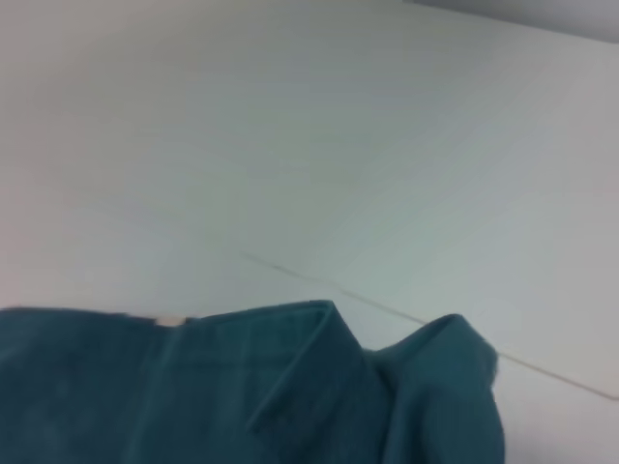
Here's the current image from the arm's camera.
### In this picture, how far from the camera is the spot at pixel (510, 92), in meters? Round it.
About 0.62 m from the camera.

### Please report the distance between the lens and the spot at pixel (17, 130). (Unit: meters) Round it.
Depth: 0.51 m.

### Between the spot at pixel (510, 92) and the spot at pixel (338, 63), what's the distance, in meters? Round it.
That's roughly 0.19 m.

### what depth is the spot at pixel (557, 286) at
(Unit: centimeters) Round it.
Roughly 38 cm from the viewpoint.

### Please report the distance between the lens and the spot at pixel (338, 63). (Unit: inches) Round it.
The spot at pixel (338, 63) sits about 26 in away.

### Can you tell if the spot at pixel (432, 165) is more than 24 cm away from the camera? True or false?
true

